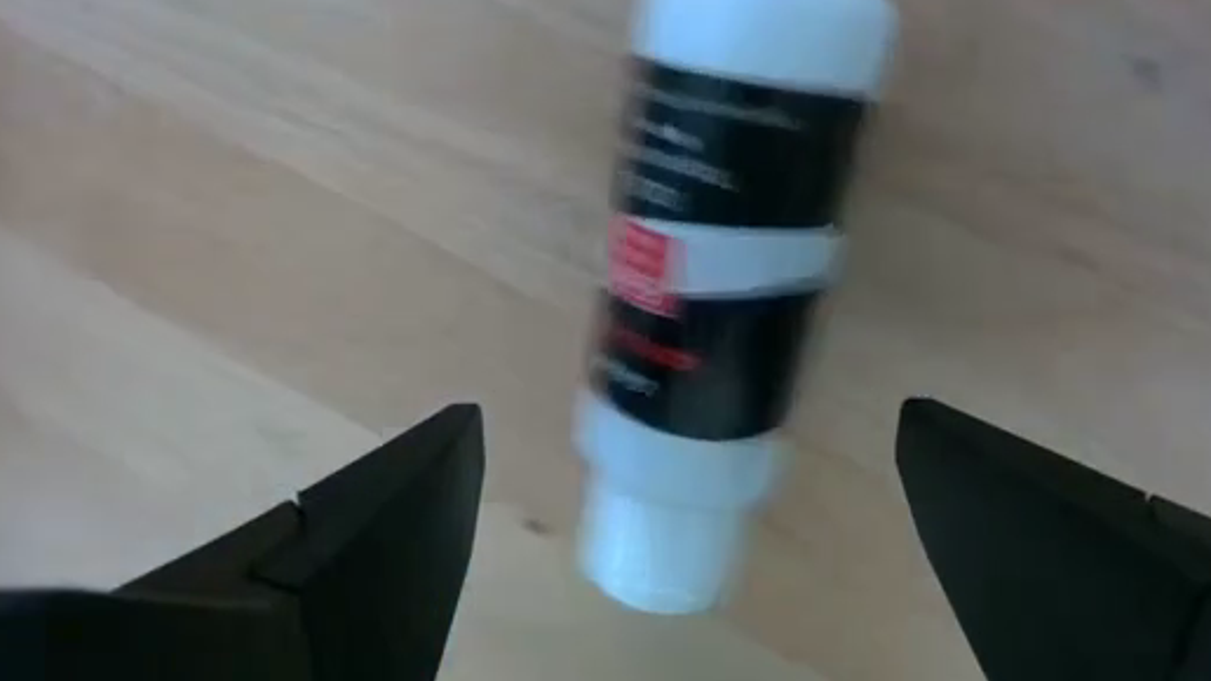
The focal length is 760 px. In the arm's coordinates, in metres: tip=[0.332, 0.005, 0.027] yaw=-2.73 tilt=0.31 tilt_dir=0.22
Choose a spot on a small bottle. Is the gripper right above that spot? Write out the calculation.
Small bottle: pixel (724, 287)
Going straight down, the gripper lands at: (684, 426)
Offset right in the image: about 0.005 m
Offset up in the image: about 0.022 m
Image right, in the arm's axes = (cos(yaw), sin(yaw)) = (cos(-2.73), sin(-2.73)) = (-0.916, -0.400)
Image up, in the arm's axes = (-sin(yaw), cos(yaw)) = (0.400, -0.916)
Move = offset right * image right + offset up * image up = 0.005 * (-0.916, -0.400) + 0.022 * (0.400, -0.916) = (0.004, -0.022) m
Goal = tip + move = (0.332, 0.005) + (0.004, -0.022) = (0.336, -0.017) m
Length of the move = sqrt(0.004^2 + (-0.022)^2) = 0.022 m
Lined up (within 0.02 m)? 0.022 >= 0.02, so no
